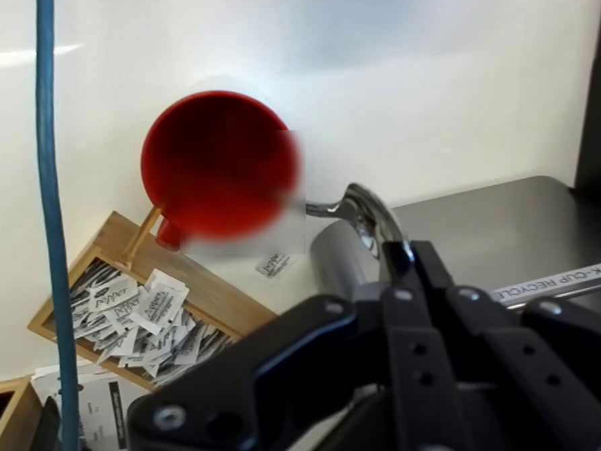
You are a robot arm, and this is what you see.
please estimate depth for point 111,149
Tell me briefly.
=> The camera sees point 111,149 at a depth of 384 millimeters.
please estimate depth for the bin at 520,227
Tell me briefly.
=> The camera sees the bin at 520,227 at a depth of 364 millimeters.
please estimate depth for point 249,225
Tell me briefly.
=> The camera sees point 249,225 at a depth of 314 millimeters.
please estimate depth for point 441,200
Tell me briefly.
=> The camera sees point 441,200 at a depth of 426 millimeters.
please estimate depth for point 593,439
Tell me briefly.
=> The camera sees point 593,439 at a depth of 71 millimeters.
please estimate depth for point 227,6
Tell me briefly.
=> The camera sees point 227,6 at a depth of 350 millimeters.
